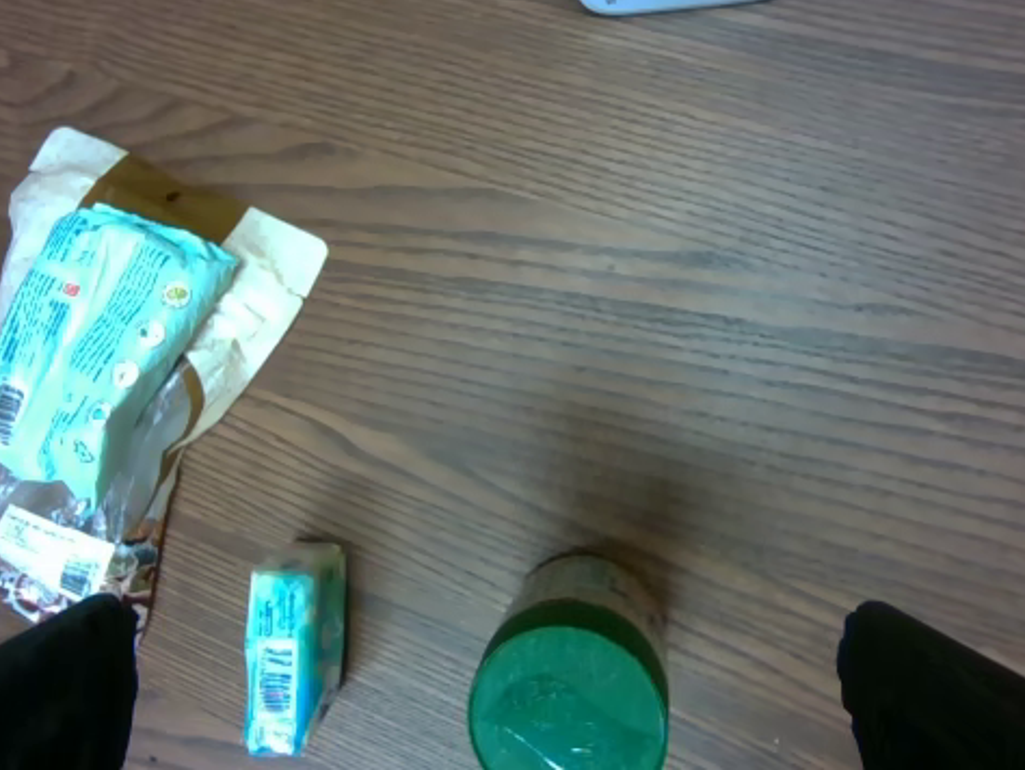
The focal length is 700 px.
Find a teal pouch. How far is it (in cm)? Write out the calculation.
Pixel: (126, 282)
Edge pixels: (14, 475), (159, 224)
Span in pixels = √((159 − 14)² + (475 − 224)²) = 290 px
Real span ≈ 12.4 cm
Depth = focal length × real span ÷ span in pixels = 700 × 12.4 ÷ 290 = 29.9 cm
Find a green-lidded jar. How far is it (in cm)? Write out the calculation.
Pixel: (567, 693)
Edge pixels: (483, 661), (662, 661)
Span in pixels = 662 − 483 = 179 px
Real span ≈ 5.8 cm
Depth = focal length × real span ÷ span in pixels = 700 × 5.8 ÷ 179 = 22.7 cm
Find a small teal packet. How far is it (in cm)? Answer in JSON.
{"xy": [293, 641], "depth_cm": 27.9}
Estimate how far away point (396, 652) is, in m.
0.324
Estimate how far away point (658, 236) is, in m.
0.297
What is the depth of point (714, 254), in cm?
29.3
